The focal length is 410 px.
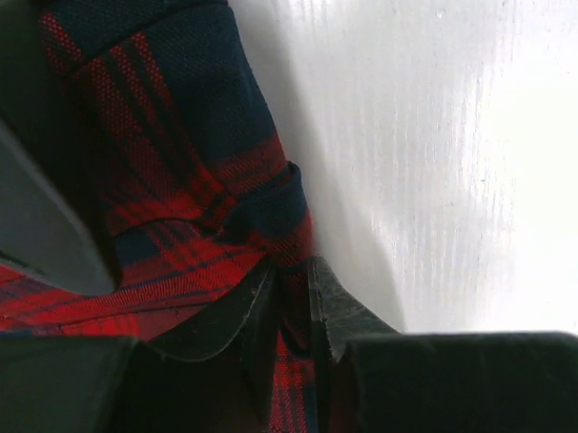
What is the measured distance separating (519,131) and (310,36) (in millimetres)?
92

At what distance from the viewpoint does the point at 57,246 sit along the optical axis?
4.46 inches

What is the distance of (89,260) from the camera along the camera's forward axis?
116 millimetres

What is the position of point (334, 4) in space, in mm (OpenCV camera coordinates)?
(18, -81, 156)

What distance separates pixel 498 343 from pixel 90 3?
0.148m

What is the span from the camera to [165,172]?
16.1 cm

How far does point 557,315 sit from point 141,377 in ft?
0.672

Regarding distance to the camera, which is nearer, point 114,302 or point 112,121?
point 112,121

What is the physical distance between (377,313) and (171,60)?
0.145 metres

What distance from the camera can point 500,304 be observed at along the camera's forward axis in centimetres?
18.9

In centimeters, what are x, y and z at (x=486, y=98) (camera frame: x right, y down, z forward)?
(7.8, -4.7, 15.8)

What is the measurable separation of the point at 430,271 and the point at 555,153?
0.072 metres

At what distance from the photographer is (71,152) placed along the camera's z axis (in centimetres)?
10.0

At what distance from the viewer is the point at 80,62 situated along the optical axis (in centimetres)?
13.5

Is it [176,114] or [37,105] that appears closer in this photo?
[37,105]

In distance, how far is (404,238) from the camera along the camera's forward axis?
185 millimetres

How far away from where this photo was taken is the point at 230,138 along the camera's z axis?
0.150m

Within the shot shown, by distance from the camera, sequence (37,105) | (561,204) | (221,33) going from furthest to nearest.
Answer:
(561,204), (221,33), (37,105)

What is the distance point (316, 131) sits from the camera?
175 millimetres

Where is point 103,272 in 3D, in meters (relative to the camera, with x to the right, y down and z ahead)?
(-0.053, 0.016, 0.119)

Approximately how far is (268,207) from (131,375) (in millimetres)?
121

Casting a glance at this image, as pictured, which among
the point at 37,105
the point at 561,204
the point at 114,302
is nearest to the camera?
the point at 37,105

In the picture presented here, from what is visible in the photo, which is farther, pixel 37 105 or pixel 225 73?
pixel 225 73
